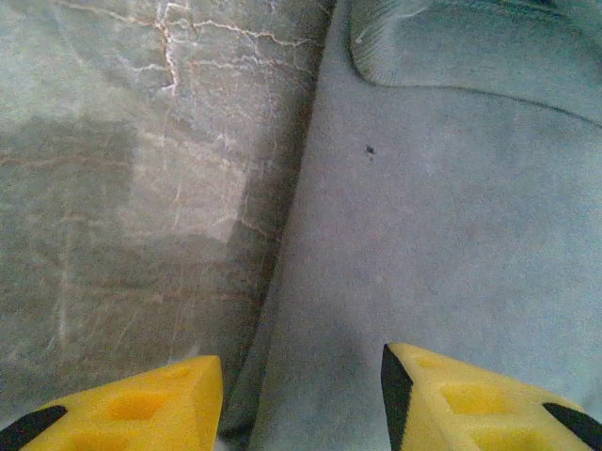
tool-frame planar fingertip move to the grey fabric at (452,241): Right: 51 millimeters and up: 13 millimeters
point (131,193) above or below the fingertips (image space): Above
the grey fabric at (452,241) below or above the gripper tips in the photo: Above
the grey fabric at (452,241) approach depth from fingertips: 42 millimeters
